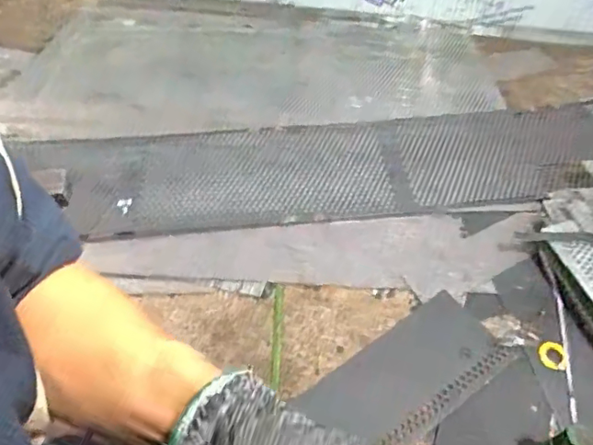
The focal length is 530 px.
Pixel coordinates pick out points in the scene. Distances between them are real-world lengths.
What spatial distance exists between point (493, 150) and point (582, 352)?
88.5 cm

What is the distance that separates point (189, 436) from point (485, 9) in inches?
100.36

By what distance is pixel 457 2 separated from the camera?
7.961 feet

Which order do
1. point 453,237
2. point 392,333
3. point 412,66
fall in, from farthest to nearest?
point 412,66 > point 453,237 > point 392,333

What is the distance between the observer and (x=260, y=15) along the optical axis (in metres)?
2.58

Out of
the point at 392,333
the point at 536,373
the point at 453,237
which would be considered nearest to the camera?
the point at 536,373

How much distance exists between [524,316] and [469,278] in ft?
0.65

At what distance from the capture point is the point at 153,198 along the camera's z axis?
1.89 m

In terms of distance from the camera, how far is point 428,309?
1.62m

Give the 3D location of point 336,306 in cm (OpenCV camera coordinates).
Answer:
(12.6, 26.0, 164.7)

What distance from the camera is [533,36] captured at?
242.6 centimetres

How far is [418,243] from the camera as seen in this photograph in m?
1.76

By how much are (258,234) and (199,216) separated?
0.743 ft

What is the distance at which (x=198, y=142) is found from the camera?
2.09 metres

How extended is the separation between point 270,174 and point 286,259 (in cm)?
38.3

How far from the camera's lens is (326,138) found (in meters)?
2.08

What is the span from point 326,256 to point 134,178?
74.9 cm

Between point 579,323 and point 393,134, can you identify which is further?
point 393,134

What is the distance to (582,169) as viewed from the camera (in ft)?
5.88

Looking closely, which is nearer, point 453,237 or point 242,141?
point 453,237

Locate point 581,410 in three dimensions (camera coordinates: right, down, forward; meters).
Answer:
(0.731, 0.482, 1.353)

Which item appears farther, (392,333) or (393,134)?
(393,134)

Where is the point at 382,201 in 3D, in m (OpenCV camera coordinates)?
(0.314, -0.075, 1.923)
